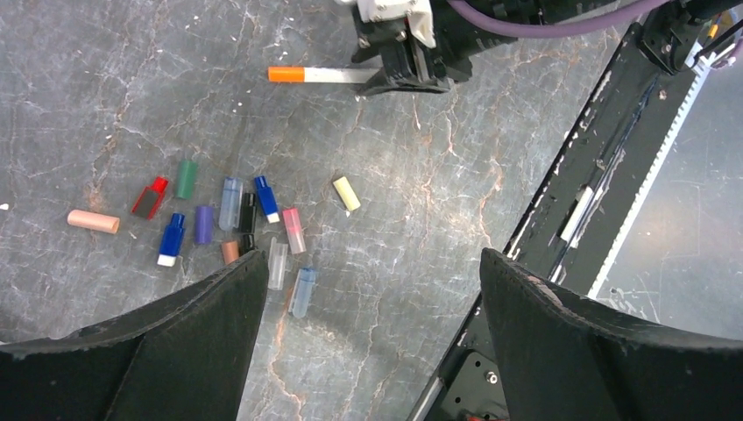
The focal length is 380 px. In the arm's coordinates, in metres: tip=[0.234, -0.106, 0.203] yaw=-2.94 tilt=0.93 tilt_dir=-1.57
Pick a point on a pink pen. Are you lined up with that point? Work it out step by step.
Pink pen: pixel (293, 224)
Where the gripper would land, going straight down: (317, 237)
Gap right in the picture ≈ -0.022 m
Gap up in the picture ≈ 0.013 m
Picture right, in the arm's axes = (cos(yaw), sin(yaw)) = (cos(-2.94), sin(-2.94)) = (-0.980, -0.200)
Picture up, in the arm's axes = (-sin(yaw), cos(yaw)) = (0.200, -0.980)
Move = gap right · picture right + gap up · picture up = -0.022 · (-0.980, -0.200) + 0.013 · (0.200, -0.980) = (0.024, -0.008) m
Target = tip + move = (0.234, -0.106) + (0.024, -0.008) = (0.258, -0.114) m
Length of the move = √(0.024² + (-0.008)²) = 0.025 m
Lined up (within 0.02 m)? 0.025 ≥ 0.02, so no
